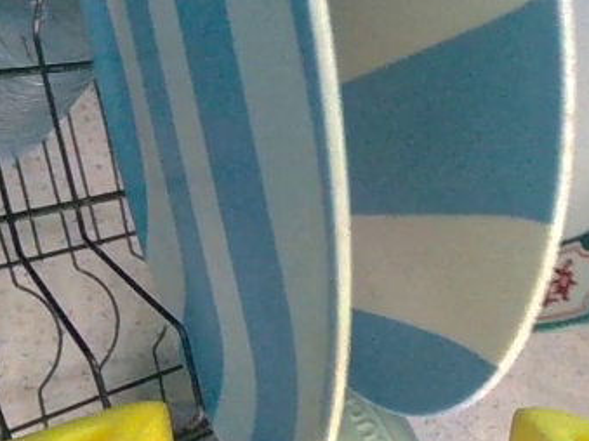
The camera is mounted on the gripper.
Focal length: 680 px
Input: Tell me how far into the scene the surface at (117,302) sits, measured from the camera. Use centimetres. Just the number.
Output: 42.2
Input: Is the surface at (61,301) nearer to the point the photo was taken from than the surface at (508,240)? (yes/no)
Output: No.
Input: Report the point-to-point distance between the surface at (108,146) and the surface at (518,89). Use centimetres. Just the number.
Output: 35.9
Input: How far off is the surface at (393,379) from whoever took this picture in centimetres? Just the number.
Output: 16.9
